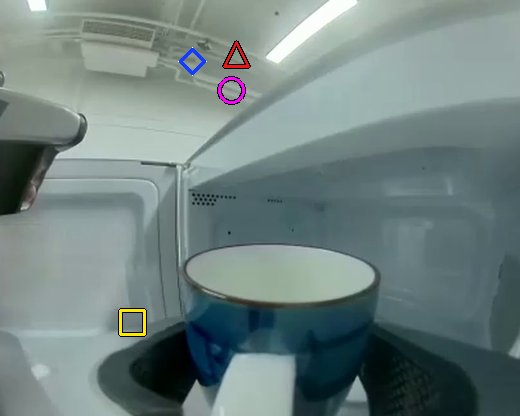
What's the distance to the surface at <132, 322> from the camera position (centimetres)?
21
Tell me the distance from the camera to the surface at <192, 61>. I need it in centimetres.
246
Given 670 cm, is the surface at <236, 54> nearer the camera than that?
Yes.
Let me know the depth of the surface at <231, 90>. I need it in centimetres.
287
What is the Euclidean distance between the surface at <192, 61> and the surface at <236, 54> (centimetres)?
69
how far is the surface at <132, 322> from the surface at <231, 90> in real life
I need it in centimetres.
334
